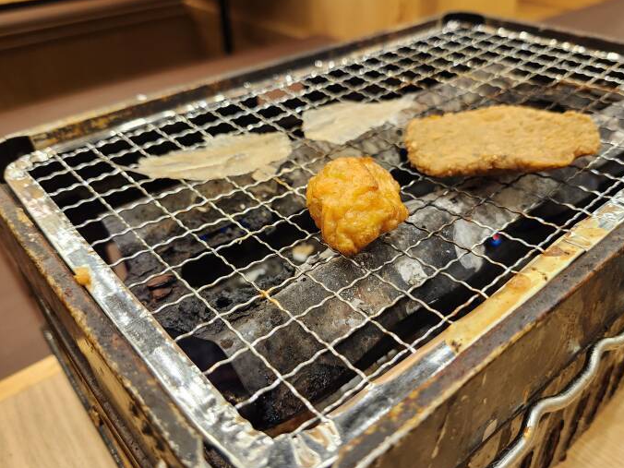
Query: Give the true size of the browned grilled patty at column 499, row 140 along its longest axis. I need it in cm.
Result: Approximately 8.9 centimeters.
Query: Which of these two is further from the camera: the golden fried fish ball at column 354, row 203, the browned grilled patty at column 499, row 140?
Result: The browned grilled patty.
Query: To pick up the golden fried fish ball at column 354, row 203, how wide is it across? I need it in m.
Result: Approximately 0.040 meters.
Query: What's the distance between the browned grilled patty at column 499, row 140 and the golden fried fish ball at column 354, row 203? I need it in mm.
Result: Approximately 93 millimeters.
